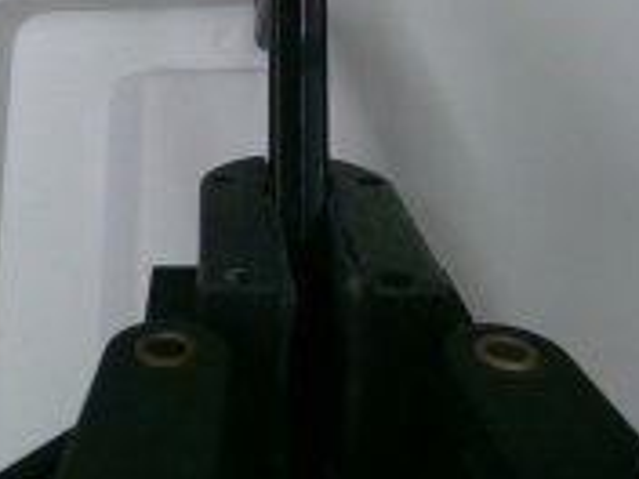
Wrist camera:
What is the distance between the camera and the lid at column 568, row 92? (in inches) 5.6 inches.
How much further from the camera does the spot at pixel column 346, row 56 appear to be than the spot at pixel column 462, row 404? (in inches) 3.1 inches.
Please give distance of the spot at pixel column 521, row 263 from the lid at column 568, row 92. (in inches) 1.3 inches.
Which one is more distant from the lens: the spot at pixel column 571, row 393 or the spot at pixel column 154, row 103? The spot at pixel column 154, row 103.
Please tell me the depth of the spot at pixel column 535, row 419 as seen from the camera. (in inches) 2.6 inches.
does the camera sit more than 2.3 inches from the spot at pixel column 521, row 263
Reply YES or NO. YES.
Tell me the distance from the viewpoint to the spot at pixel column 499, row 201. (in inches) 5.5 inches.
